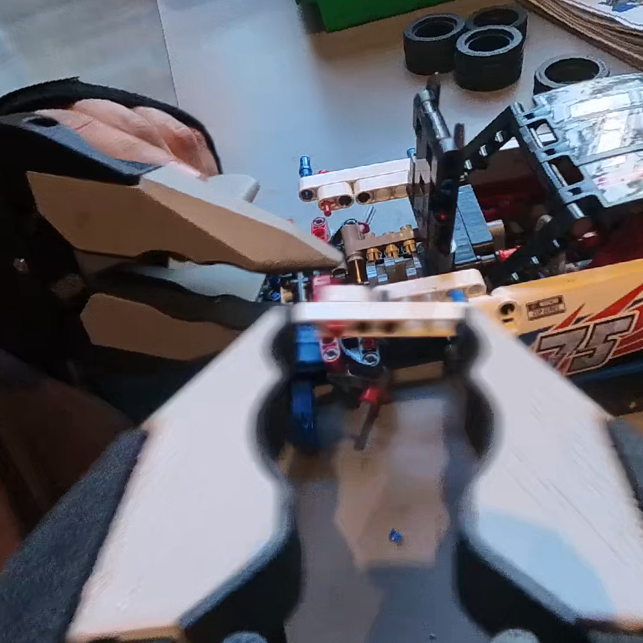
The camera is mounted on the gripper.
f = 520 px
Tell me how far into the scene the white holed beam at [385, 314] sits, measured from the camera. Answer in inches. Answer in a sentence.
The white holed beam at [385, 314] is at a depth of 5.9 inches.
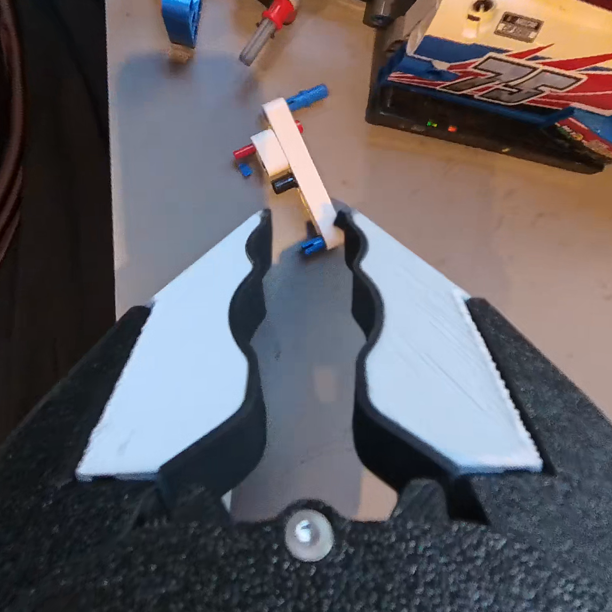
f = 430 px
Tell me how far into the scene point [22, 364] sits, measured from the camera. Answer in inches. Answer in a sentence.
Point [22, 364] is at a depth of 8.7 inches.
